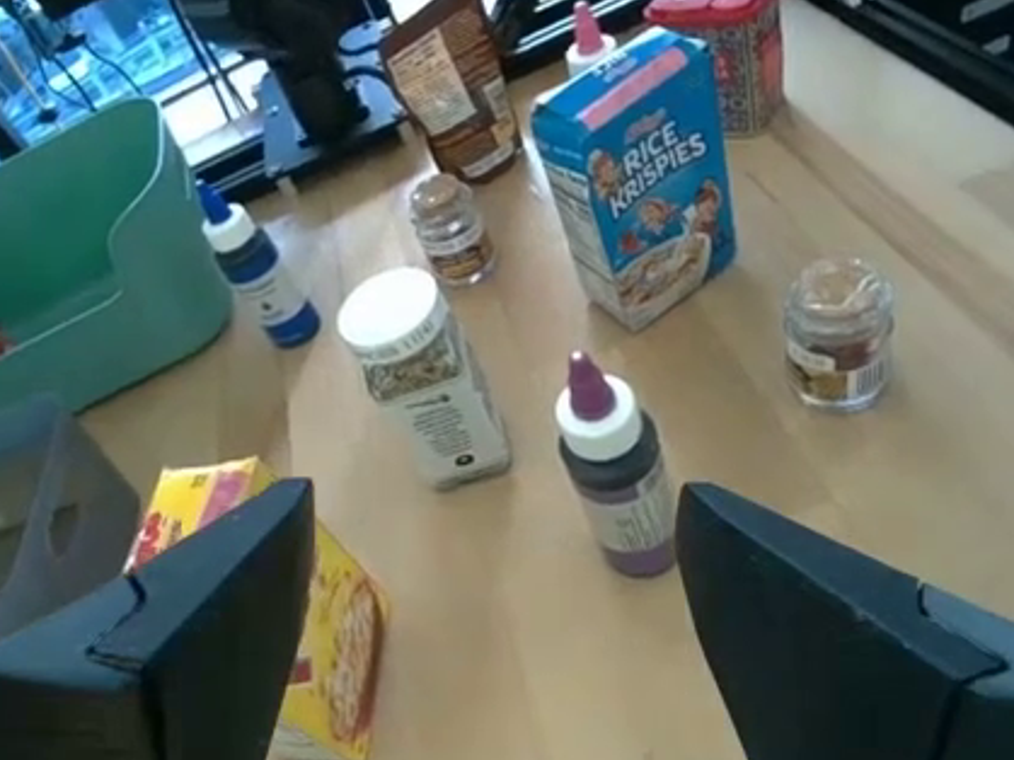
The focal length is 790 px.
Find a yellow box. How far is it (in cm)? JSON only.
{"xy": [330, 693], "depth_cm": 30.1}
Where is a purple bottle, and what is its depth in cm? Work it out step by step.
Position in the image: (611, 446)
Endpoints: (569, 475), (660, 451)
Size in the image = √((660 − 569)² + (475 − 451)²) = 94 px
Real size ≈ 3.3 cm
Depth = focal length × real size ÷ size in the image = 790 × 3.3 ÷ 94 = 27.7 cm
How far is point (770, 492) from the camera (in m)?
0.329
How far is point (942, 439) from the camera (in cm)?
31.5
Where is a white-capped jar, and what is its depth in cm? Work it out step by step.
Position in the image: (400, 332)
Endpoints: (379, 402), (472, 356)
Size in the image = √((472 − 379)² + (402 − 356)²) = 104 px
Real size ≈ 4.5 cm
Depth = focal length × real size ÷ size in the image = 790 × 4.5 ÷ 104 = 34.2 cm
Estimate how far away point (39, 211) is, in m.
0.630
